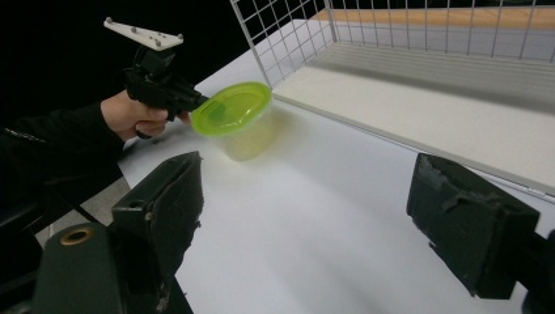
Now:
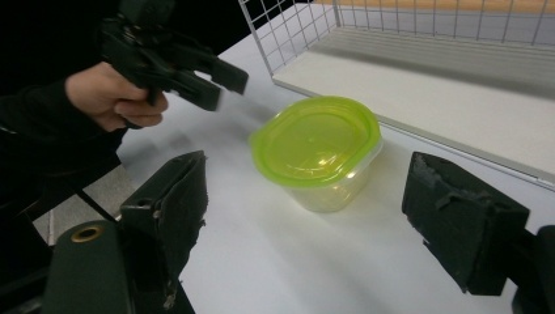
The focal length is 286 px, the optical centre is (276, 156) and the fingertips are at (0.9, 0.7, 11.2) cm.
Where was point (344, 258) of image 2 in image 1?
[343, 261]
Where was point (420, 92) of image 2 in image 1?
[415, 105]
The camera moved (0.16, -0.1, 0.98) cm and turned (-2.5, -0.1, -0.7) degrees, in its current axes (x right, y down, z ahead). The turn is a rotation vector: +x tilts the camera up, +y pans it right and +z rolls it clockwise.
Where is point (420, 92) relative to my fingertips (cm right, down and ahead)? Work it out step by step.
Match in image 1: (415, 105)
Lens distortion: small
Corrected for the turn = (415, 105) rotated by (2.5, 0.1, 0.7) degrees = (418, 94)
Parallax in x = 418 - 420 = -2 px, too small to triangulate
Depth by eye ~ 29.8 cm
Right of the camera ~ 15.1 cm
Down from the camera ~ -6.8 cm
Offset = (right, down, depth) - fingertips = (15.1, -6.8, 29.8) - (0.9, 0.7, 11.2) = (14.2, -7.5, 18.6) cm
Would the fingertips close on that exact spot? no
